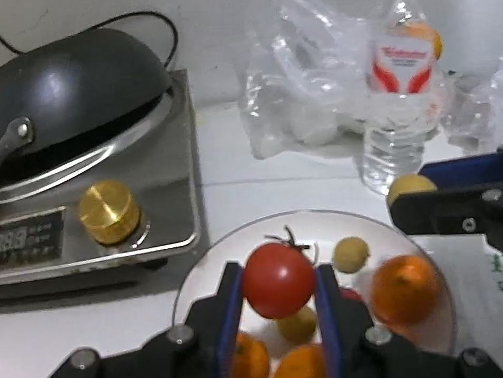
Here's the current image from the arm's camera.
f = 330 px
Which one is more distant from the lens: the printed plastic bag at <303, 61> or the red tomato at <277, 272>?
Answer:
the printed plastic bag
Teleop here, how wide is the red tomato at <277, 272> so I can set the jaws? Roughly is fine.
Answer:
approximately 26mm
